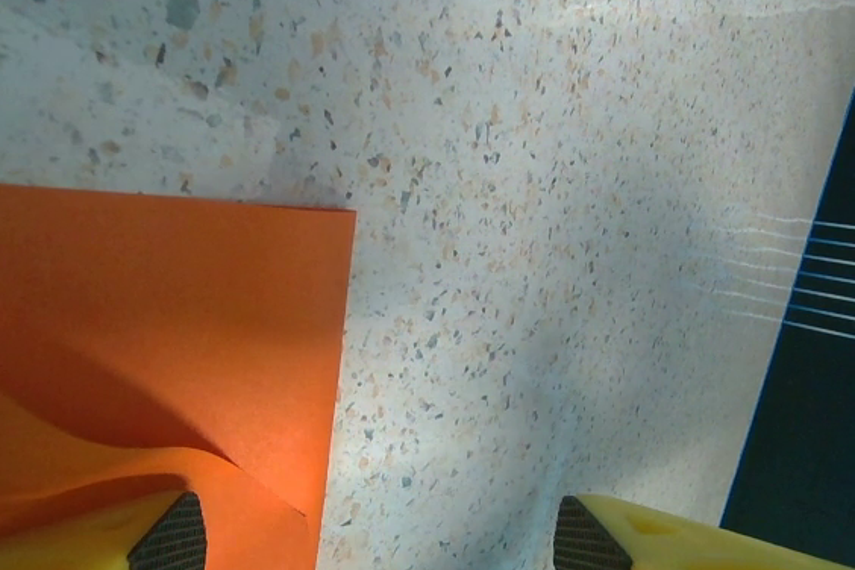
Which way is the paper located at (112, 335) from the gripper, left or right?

left

